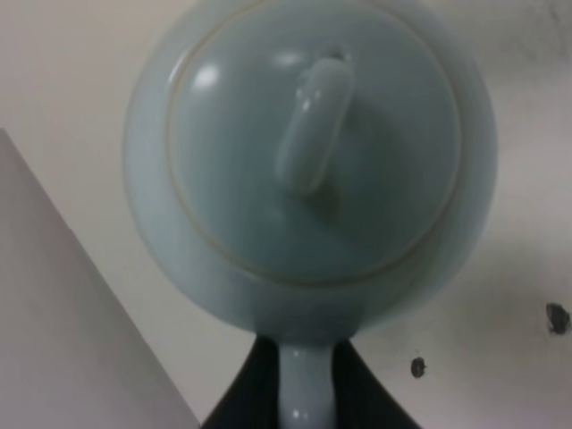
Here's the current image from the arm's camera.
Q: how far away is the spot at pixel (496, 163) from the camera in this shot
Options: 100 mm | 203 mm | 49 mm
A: 203 mm
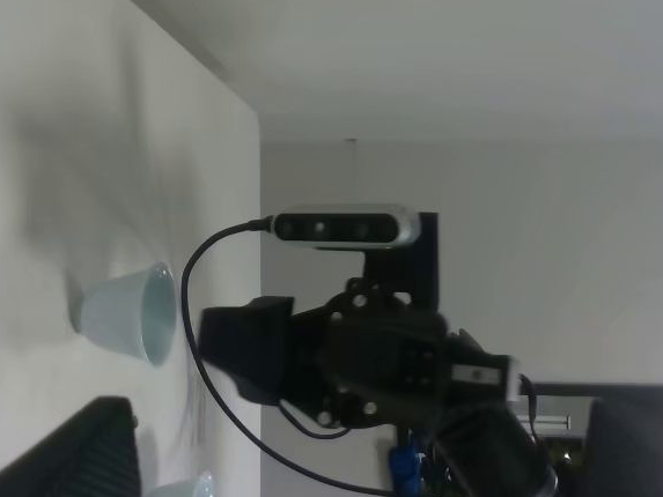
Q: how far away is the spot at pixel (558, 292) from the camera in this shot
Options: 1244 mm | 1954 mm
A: 1244 mm
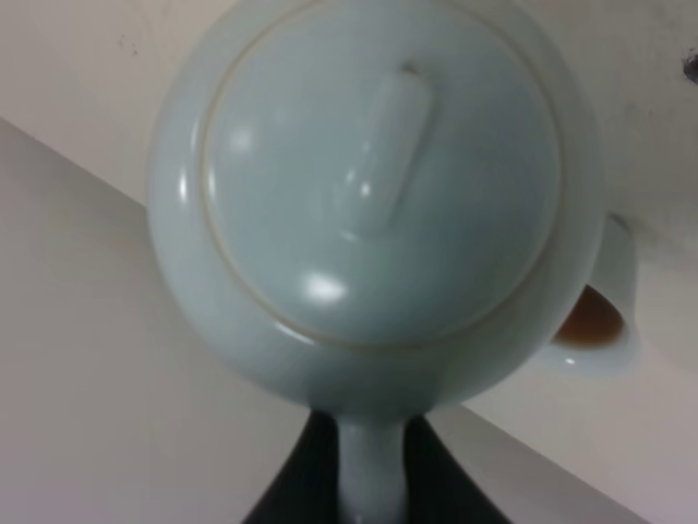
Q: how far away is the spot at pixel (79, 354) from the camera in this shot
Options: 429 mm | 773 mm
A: 429 mm
